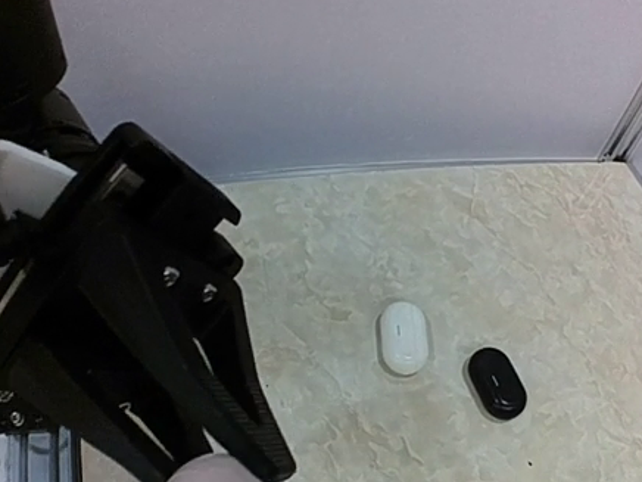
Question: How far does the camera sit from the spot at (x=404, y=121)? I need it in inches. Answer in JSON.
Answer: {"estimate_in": 23.3}

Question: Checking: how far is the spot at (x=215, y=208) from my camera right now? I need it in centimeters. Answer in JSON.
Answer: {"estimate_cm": 17.1}

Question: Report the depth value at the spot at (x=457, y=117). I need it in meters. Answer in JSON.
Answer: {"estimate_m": 0.600}

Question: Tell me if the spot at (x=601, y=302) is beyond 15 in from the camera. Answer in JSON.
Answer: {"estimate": true}

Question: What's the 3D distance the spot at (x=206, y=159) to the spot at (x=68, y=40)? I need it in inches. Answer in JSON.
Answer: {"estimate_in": 8.6}

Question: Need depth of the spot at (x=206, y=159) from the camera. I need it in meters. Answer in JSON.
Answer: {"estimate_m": 0.583}

